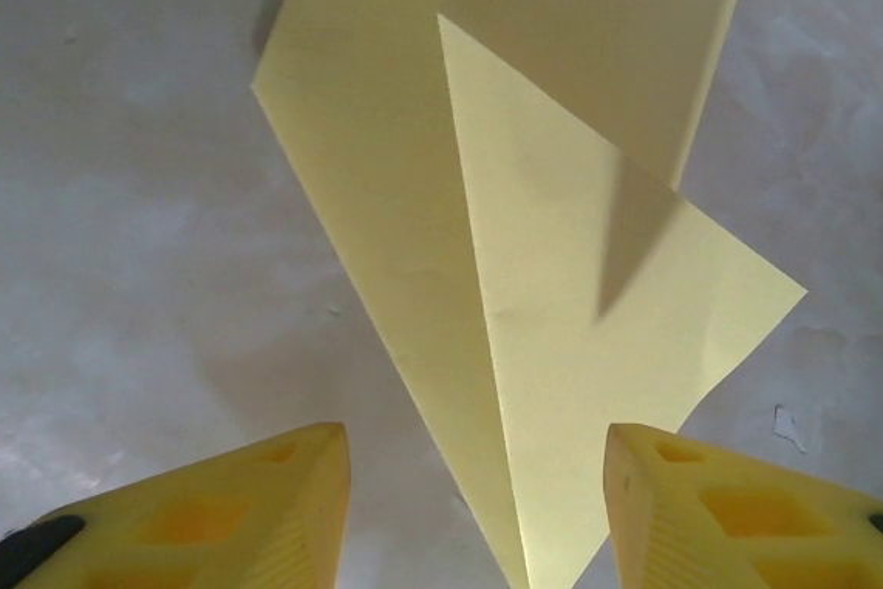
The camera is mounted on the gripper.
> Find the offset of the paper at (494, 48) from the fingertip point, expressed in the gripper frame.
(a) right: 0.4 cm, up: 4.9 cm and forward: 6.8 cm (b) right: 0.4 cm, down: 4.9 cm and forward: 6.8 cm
a
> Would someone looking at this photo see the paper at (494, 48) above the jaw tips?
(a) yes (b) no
a
